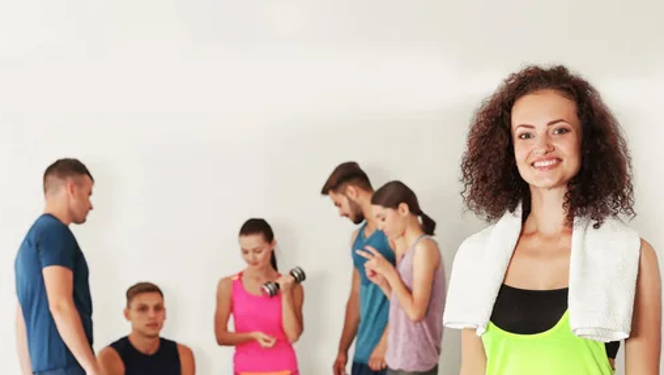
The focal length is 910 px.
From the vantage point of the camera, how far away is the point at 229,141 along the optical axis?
11.0ft

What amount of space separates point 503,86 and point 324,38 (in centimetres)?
144

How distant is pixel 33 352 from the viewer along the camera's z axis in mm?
3098

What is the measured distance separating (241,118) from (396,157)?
0.60 meters

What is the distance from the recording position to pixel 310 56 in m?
3.40

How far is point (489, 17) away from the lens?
348 cm

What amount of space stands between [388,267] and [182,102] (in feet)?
3.15

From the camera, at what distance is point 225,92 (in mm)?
3356

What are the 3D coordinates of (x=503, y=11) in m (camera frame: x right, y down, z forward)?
(0.66, -0.68, 3.48)

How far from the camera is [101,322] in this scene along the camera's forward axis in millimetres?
3212

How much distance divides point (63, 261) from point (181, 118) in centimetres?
66

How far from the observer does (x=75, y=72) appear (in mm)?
3269

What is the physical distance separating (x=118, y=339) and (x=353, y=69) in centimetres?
130

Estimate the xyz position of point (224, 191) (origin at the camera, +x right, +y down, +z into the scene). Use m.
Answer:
(-0.40, 0.01, 3.35)

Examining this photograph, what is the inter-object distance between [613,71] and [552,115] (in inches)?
65.8

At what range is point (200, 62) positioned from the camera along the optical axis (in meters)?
3.34

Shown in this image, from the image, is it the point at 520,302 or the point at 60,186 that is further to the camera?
the point at 60,186

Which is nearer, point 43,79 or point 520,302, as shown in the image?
point 520,302

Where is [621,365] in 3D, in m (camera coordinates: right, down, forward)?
(1.08, 0.66, 3.37)

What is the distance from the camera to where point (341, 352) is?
3382 millimetres
